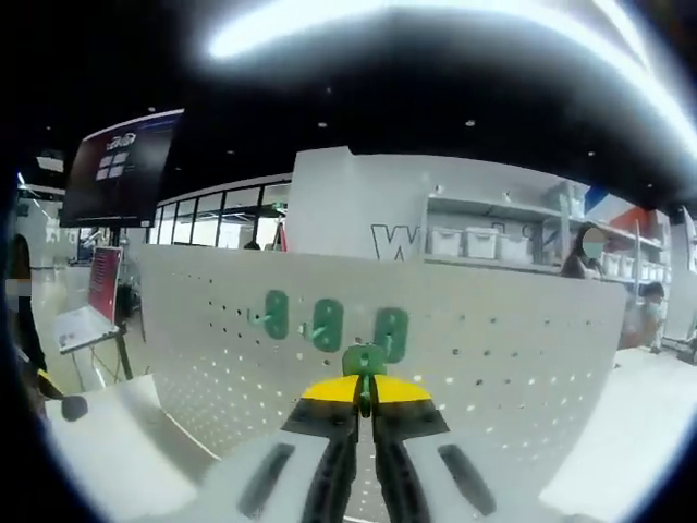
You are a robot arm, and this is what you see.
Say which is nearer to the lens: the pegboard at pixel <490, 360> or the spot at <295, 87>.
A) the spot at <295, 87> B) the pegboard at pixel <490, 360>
B
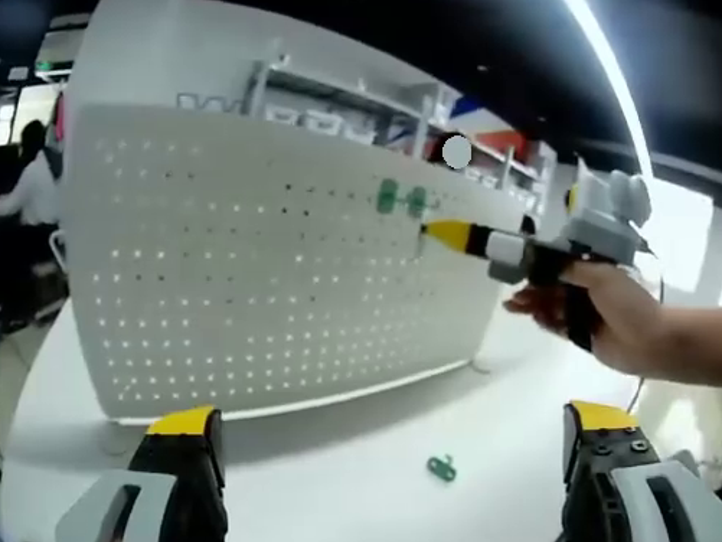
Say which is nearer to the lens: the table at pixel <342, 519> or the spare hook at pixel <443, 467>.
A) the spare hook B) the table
B
